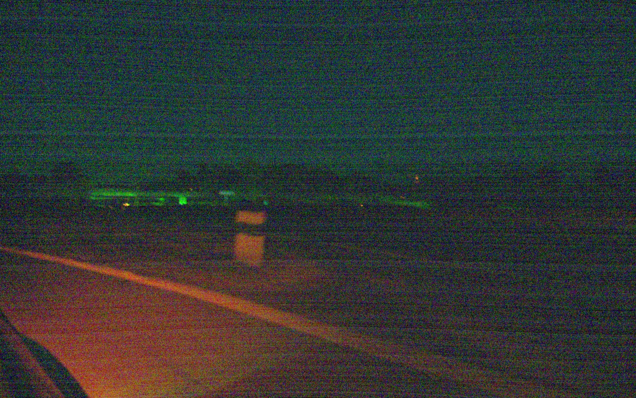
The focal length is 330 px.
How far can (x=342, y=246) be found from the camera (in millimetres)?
9666

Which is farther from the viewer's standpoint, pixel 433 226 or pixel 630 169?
pixel 630 169

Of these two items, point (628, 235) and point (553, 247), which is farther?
point (628, 235)

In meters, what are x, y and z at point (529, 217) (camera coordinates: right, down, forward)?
(8.64, 0.77, 13.19)

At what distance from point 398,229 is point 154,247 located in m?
10.1

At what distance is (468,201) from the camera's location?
7888cm

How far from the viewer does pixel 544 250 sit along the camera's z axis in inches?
332

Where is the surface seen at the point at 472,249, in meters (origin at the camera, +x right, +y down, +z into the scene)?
(4.21, 1.33, 8.70)

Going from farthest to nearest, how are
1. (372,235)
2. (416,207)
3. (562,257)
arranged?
(416,207)
(372,235)
(562,257)

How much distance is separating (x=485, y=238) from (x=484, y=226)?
4073 millimetres

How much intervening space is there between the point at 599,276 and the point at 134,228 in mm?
20066

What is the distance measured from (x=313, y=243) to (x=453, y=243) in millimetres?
4262

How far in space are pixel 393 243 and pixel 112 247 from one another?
8.58m

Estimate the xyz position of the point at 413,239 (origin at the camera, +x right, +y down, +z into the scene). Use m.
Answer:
(3.35, 1.36, 10.96)

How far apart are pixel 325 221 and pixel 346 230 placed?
707 cm

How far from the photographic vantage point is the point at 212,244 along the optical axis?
9.53 meters

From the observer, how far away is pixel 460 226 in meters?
15.3

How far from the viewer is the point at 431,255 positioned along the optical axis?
7.95m

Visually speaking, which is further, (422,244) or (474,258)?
(422,244)

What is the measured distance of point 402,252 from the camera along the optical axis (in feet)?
27.7

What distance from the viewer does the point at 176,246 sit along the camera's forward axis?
10.1m

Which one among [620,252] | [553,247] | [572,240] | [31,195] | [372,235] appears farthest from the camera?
[31,195]

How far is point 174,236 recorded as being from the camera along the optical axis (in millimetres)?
12803
